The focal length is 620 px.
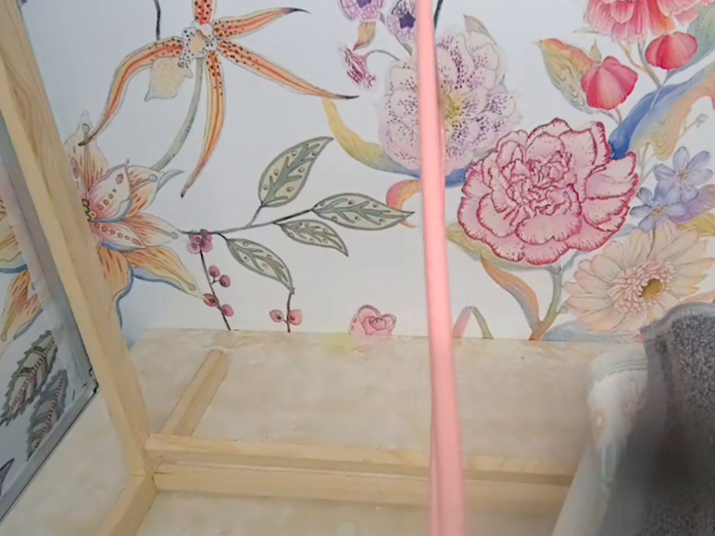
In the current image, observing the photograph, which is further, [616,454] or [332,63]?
[332,63]

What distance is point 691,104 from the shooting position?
488mm

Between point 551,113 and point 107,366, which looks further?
point 551,113

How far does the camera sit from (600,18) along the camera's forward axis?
475 mm

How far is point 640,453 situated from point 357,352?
34.5 cm

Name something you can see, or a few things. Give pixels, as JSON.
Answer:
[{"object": "pink hanger", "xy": [433, 242]}]

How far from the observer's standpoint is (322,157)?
57.0 centimetres

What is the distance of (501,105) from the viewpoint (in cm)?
51.9

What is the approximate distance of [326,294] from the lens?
24.94 inches

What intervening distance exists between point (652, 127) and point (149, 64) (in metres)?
0.42

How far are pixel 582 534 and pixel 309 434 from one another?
0.28m

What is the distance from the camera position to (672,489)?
11.34 inches

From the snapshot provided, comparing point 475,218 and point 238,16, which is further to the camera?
point 475,218

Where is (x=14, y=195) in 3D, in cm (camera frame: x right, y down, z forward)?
(-28.9, -5.6, 60.2)

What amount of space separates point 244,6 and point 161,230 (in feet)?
0.71

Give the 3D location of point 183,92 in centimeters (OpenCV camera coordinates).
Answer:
(-13.9, -13.7, 56.7)

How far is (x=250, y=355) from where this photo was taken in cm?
63.6

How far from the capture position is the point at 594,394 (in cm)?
35.1
